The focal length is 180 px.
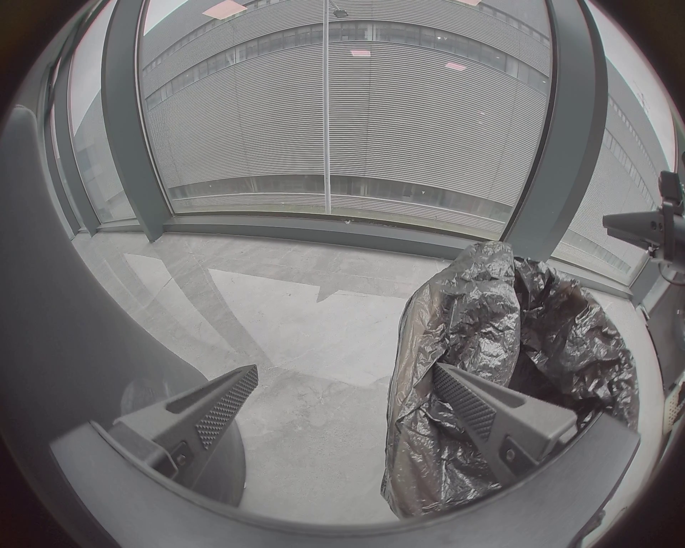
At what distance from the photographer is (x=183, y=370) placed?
7.01 inches

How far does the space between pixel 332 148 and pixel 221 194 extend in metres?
0.454

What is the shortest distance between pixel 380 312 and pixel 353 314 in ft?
0.191

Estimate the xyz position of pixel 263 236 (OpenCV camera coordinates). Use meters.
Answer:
(-0.260, -0.132, 0.577)

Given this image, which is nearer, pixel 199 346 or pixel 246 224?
pixel 199 346

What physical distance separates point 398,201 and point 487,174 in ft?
0.915

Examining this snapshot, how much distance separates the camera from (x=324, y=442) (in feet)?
0.708

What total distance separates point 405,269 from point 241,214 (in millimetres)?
597

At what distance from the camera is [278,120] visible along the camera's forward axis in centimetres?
41.3

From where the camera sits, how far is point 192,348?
0.997 feet

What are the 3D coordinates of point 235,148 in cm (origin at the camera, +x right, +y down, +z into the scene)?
(-34.8, -41.5, 47.3)

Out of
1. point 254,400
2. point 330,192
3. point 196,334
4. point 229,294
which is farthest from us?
point 330,192

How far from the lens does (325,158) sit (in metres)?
0.475

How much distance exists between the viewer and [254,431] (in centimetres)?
21.7

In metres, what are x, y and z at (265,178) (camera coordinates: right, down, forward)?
(-0.253, -0.320, 0.535)

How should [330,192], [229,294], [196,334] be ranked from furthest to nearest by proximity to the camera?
[330,192] > [229,294] > [196,334]

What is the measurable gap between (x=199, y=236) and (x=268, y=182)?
0.349 meters

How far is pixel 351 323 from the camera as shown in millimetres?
367

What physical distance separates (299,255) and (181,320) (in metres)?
0.350

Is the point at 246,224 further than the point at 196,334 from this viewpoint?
Yes

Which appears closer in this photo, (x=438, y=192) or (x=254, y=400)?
(x=254, y=400)

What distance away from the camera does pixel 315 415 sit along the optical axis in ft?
0.803

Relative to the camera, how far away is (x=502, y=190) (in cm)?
41.9
